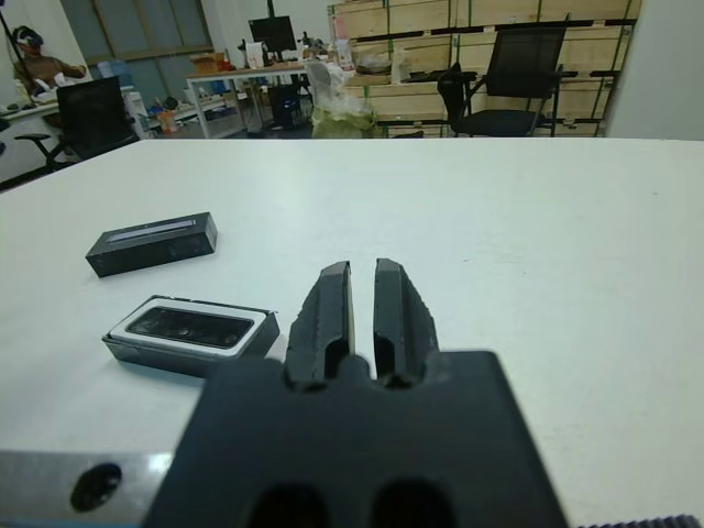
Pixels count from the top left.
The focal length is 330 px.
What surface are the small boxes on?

They are on a smooth white tabletop.

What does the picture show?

A dark two-fingered gripper reaches over a white table with two small dark boxes on its left side, with chairs, desks and wooden crates behind.

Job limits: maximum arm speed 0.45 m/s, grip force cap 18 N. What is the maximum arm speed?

0.45 m/s

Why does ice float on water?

Ice floats because it is less dense than liquid water.

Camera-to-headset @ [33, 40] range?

~8.7 ft

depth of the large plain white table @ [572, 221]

~1.1 ft

